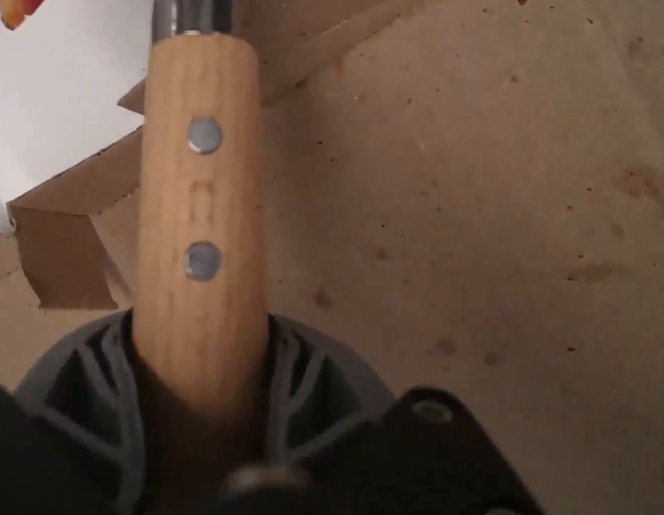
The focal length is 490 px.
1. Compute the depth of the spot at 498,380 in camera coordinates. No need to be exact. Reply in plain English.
The depth is 6 inches.
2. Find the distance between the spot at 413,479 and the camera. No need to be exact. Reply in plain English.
Looks like 3 inches.
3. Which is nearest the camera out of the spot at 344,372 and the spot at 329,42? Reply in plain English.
It's the spot at 344,372.
